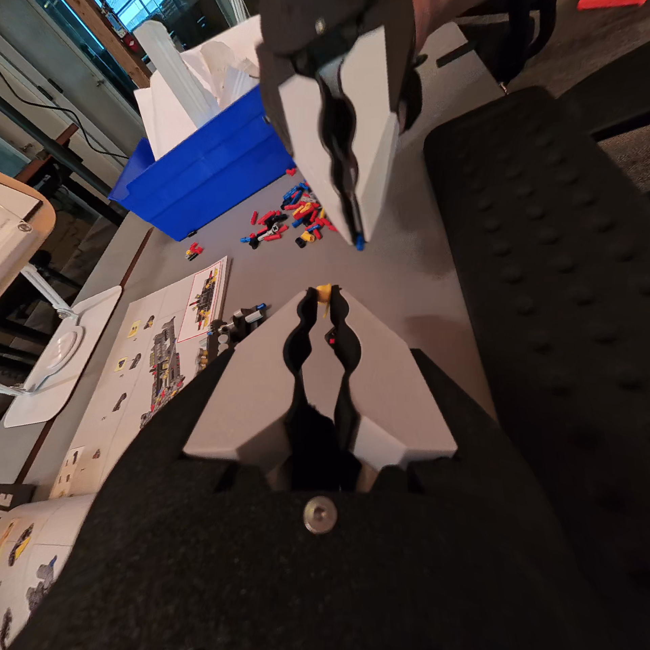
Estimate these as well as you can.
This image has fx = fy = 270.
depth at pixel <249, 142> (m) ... 0.350
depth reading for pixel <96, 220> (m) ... 3.779
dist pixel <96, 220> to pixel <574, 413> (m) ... 5.131
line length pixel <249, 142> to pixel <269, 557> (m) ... 0.419
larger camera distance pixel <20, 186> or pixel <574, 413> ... pixel <20, 186>
